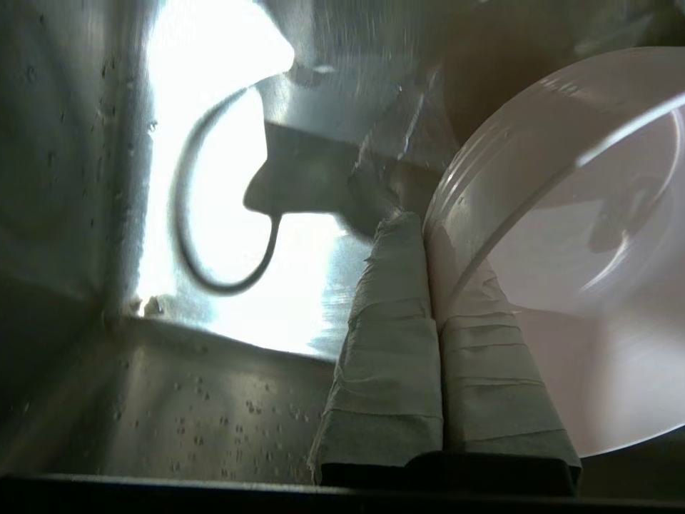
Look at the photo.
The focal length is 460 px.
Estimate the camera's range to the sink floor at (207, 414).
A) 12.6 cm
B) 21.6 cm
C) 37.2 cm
B
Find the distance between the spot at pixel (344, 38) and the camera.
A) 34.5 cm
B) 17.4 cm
B
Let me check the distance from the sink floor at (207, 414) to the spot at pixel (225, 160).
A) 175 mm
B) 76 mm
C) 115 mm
C
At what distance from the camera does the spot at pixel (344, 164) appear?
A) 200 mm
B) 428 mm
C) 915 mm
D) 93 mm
A
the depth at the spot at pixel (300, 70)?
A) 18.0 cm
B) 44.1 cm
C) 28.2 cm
A
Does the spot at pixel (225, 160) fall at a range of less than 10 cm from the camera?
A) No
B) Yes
A
